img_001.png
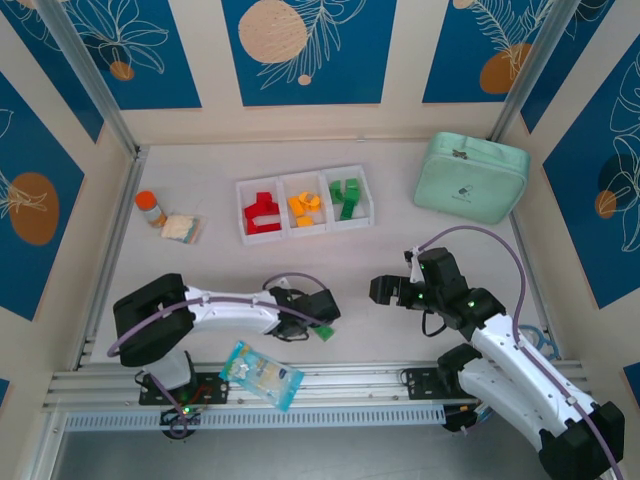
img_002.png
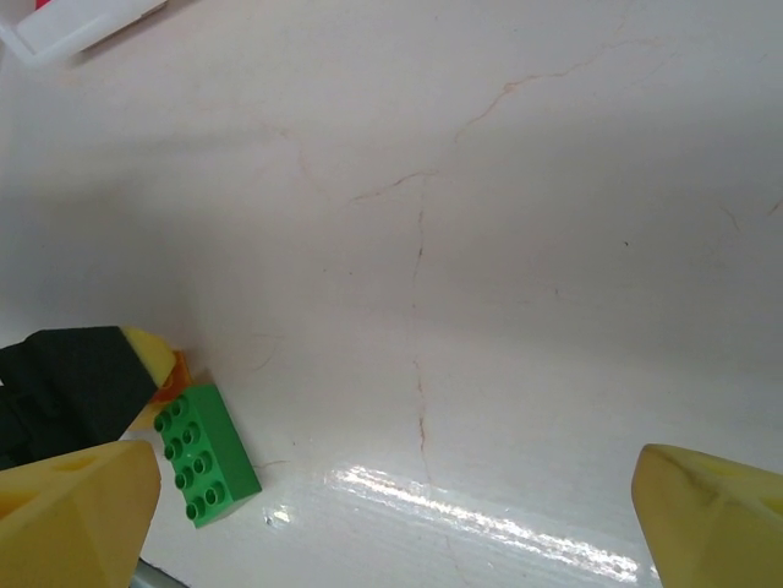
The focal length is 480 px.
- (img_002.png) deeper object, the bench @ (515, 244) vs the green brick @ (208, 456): The green brick
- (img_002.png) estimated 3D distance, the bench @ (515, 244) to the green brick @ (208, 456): 7 inches
